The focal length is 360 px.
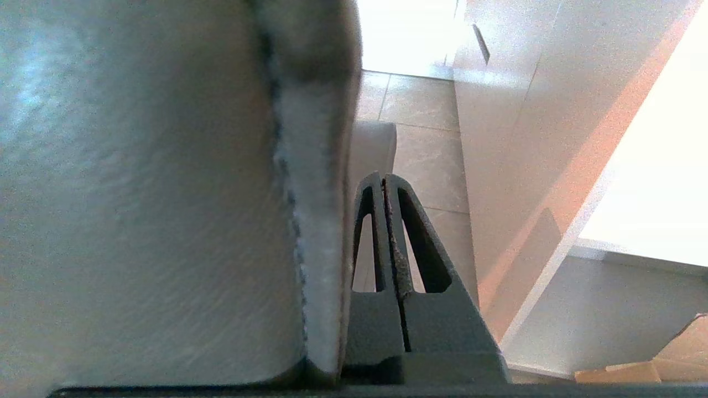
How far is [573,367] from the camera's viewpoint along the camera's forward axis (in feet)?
2.06

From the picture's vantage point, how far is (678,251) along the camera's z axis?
41.9 centimetres

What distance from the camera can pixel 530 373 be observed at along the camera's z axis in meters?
0.64
